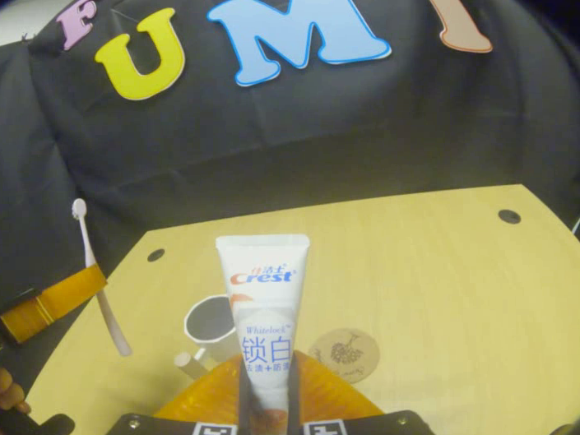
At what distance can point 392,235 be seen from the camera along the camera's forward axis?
480 millimetres

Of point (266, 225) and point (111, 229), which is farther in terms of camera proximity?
point (111, 229)

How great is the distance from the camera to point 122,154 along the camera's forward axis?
0.685 m

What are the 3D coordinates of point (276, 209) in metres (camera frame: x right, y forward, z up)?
(-0.035, 0.713, 0.026)

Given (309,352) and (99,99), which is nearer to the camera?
(309,352)

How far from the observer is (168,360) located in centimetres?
31.1

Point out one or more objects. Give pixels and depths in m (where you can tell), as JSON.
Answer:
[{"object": "white toothpaste tube", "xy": [266, 303], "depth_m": 0.100}, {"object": "toothbrush", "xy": [113, 328]}, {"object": "desktop", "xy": [479, 311], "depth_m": 0.272}, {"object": "round brown coaster", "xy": [344, 355], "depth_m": 0.281}, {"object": "white cup", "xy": [210, 323], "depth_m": 0.280}]

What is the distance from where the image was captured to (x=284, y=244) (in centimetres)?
10.1

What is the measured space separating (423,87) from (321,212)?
40.7cm

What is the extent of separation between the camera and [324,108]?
0.538m

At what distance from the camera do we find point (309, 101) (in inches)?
21.18

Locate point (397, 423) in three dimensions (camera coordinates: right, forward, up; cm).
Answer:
(3.7, 5.4, -7.2)

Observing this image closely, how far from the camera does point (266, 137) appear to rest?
0.610 m

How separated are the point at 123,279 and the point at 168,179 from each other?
0.351 meters

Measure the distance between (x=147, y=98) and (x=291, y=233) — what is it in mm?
578

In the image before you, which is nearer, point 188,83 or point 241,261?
point 241,261

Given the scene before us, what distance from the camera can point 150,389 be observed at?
0.855 feet

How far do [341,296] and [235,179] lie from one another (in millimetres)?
453
